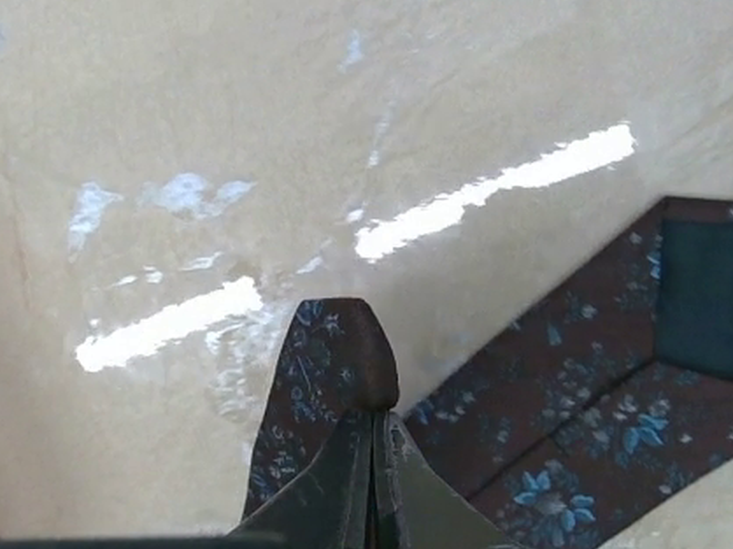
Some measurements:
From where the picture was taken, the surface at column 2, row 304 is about 0.258m away.
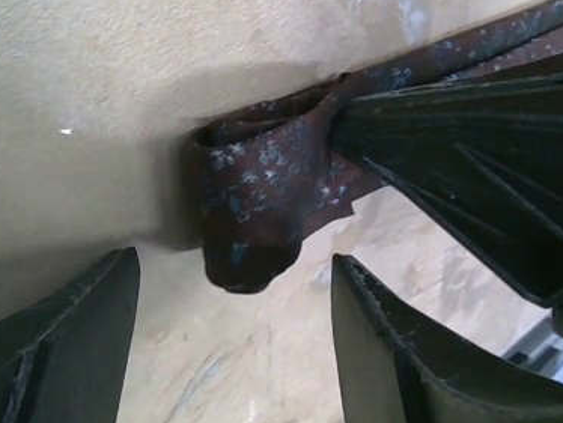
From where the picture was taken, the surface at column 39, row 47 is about 0.116m away.
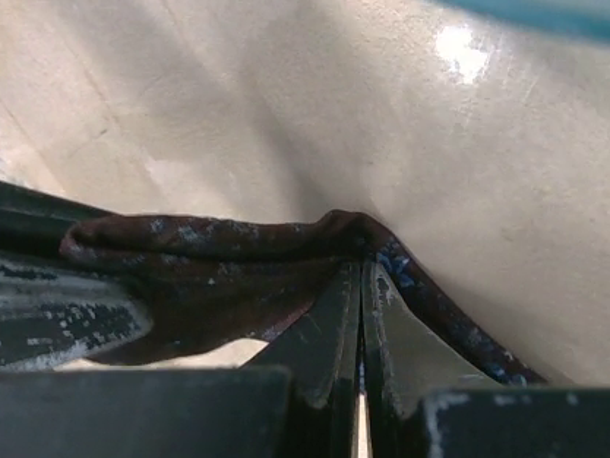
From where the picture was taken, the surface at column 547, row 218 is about 0.123m away.
